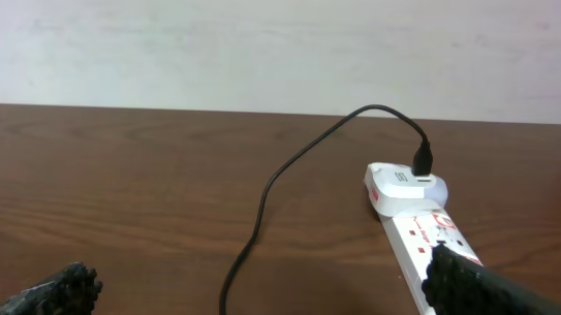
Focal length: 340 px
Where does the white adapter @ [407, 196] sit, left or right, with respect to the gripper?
Right.
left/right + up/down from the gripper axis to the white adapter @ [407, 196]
Right 15.1 cm / down 9.0 cm.
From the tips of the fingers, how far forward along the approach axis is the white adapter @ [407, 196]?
20.9 cm.
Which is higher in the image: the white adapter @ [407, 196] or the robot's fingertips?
The white adapter @ [407, 196].
